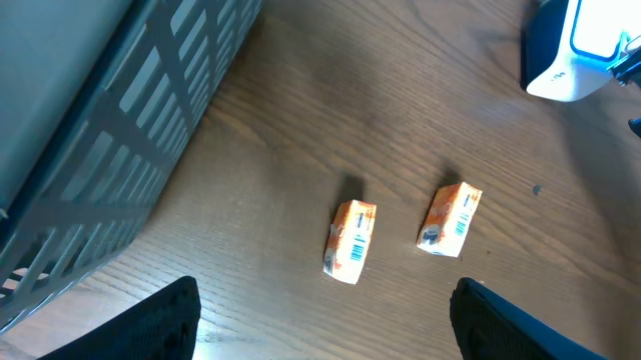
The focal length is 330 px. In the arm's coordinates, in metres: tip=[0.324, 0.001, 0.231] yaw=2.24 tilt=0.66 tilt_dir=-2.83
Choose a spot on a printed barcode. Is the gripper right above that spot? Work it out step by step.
Printed barcode: pixel (462, 224)
Going straight down, the gripper lands at: (257, 250)
Error right in the picture ~ 0.197 m
Error up in the picture ~ 0.028 m
Picture right, in the arm's axes = (cos(yaw), sin(yaw)) = (cos(2.24), sin(2.24)) = (-0.620, 0.784)
Picture up, in the arm's axes = (-sin(yaw), cos(yaw)) = (-0.784, -0.620)
Move = error right * picture right + error up * picture up = 0.197 * (-0.620, 0.784) + 0.028 * (-0.784, -0.620) = (-0.144, 0.137) m
Target = tip + move = (0.324, 0.001) + (-0.144, 0.137) = (0.180, 0.138) m
Distance to move = sqrt((-0.144)**2 + 0.137**2) = 0.199 m
Lined up (within 0.02 m)? 0.199 >= 0.02, so no
